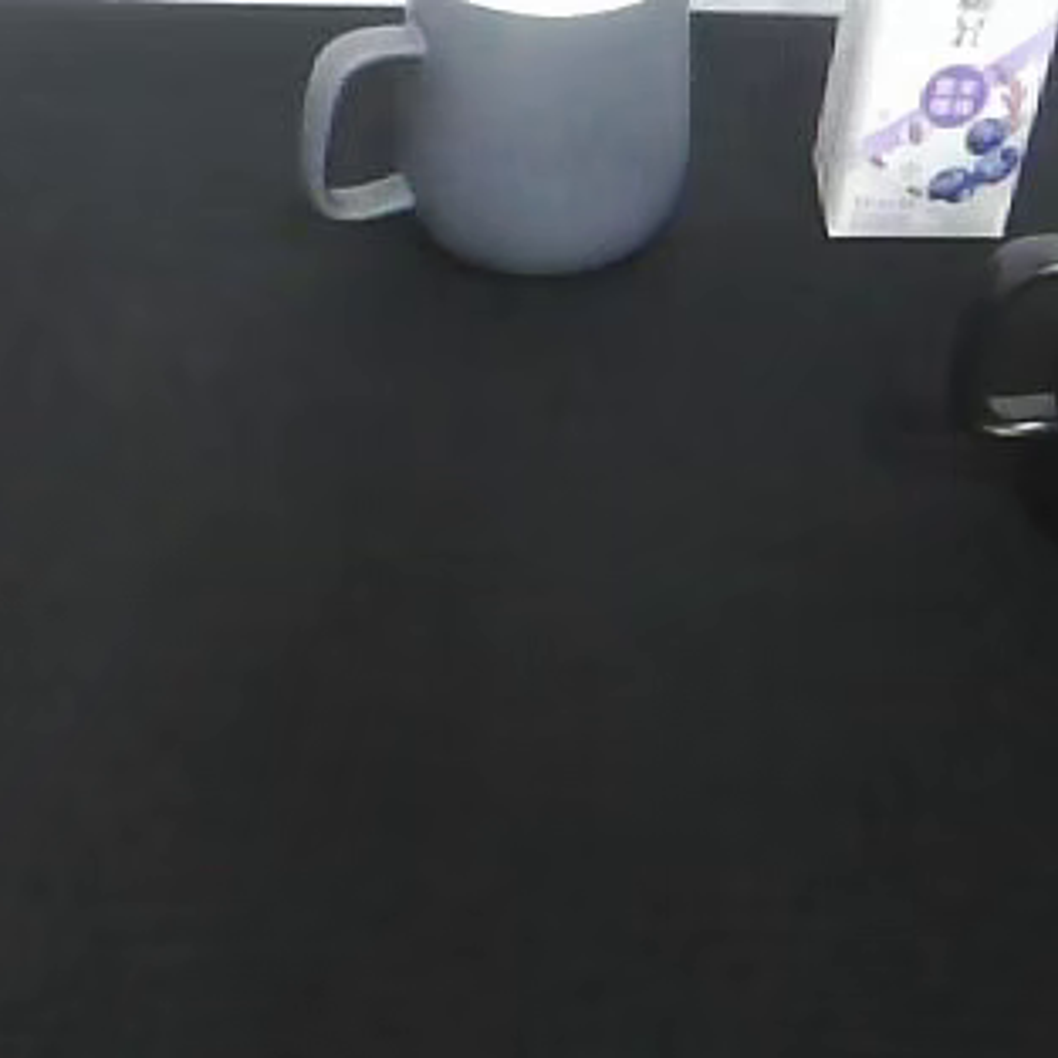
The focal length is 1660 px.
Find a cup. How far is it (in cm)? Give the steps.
Pixel: (539, 103)
Edges: (302, 136), (687, 136)
Size in the image = 687 − 302 = 385 px
Actual size ≈ 11.5 cm
Distance = focal length × actual size ÷ size in the image = 1660 × 11.5 ÷ 385 = 49.6 cm
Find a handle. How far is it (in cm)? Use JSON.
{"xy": [383, 201], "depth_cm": 50.5}
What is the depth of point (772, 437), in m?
0.457
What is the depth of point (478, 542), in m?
0.427
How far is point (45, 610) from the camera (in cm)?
41.2
